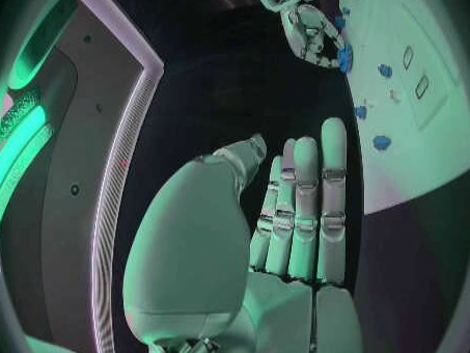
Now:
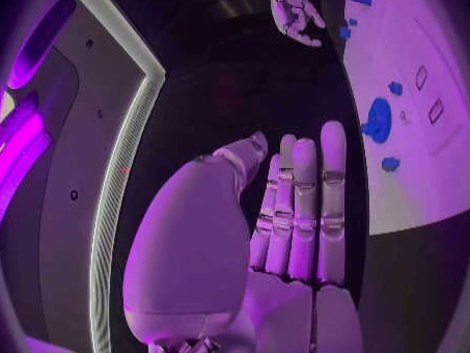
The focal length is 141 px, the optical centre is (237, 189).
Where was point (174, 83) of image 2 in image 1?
[173, 75]
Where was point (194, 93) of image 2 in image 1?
[193, 86]
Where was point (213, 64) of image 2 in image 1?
[211, 56]
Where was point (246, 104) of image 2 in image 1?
[244, 95]
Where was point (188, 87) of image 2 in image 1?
[186, 80]
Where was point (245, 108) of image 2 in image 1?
[243, 99]
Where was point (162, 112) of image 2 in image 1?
[161, 105]
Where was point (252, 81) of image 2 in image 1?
[250, 72]
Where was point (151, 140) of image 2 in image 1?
[151, 133]
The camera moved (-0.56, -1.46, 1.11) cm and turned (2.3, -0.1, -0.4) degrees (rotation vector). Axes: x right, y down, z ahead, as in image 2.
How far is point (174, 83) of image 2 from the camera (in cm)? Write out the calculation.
In image 1: (173, 75)
Lens distortion: too large to triangulate
Depth ~ 124.8 cm
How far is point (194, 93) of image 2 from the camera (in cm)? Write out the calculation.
In image 1: (193, 86)
Lens distortion: too large to triangulate
Depth ~ 102.8 cm
